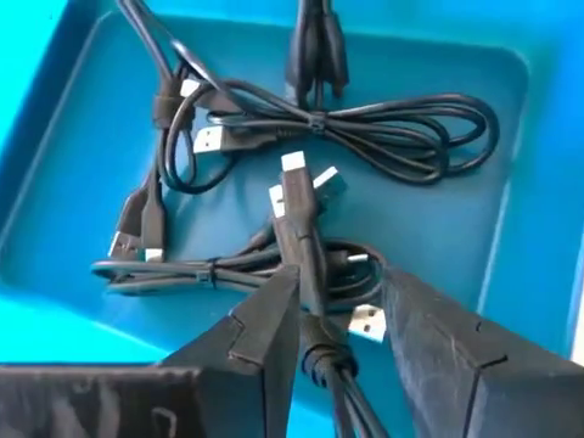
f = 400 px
<question>Tell me by how much the spot at [190, 240] is farther from the camera than the spot at [442, 229]. Report lengths in inches. Answer in a sentence.</question>
<answer>Relative to the spot at [442, 229], the spot at [190, 240] is further back by 1.0 inches.</answer>
<question>Measure the spot at [170, 349] to the spot at [111, 191], straight line. Report lengths in inches. Answer in a sentence.</question>
<answer>The segment joining the spot at [170, 349] and the spot at [111, 191] has a length of 3.3 inches.</answer>
<question>From this vantage point, how far off is the spot at [489, 280]? Report lengths in inches. Answer in a sentence.</question>
<answer>The spot at [489, 280] appears at a camera distance of 5.5 inches.</answer>
